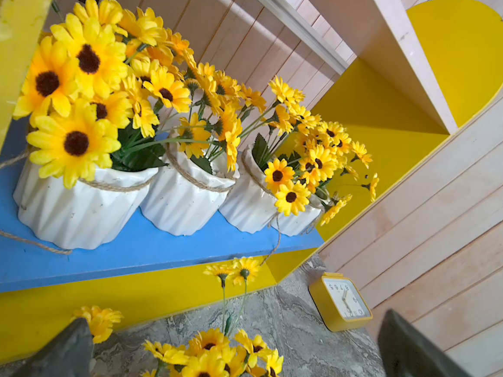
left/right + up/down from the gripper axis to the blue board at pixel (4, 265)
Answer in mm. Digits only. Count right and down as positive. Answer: [-152, 56]
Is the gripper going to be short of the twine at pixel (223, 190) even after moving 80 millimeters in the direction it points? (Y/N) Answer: Y
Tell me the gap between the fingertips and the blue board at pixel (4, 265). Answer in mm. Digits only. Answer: 181
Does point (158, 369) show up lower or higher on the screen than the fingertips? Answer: lower
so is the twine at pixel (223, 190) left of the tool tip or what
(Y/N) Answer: Y
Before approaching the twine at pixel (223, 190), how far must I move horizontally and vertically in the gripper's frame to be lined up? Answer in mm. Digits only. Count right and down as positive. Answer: [-12, 67]
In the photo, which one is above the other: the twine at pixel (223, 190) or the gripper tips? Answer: the twine at pixel (223, 190)
